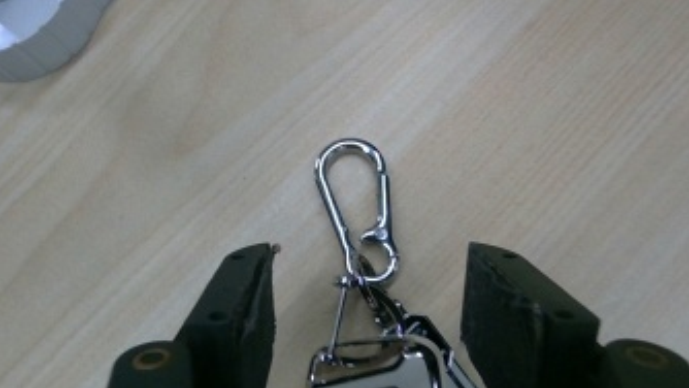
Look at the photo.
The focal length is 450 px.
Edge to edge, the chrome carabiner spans 0.017 m.
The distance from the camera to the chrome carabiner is 0.138 m.
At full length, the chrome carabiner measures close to 0.045 m.
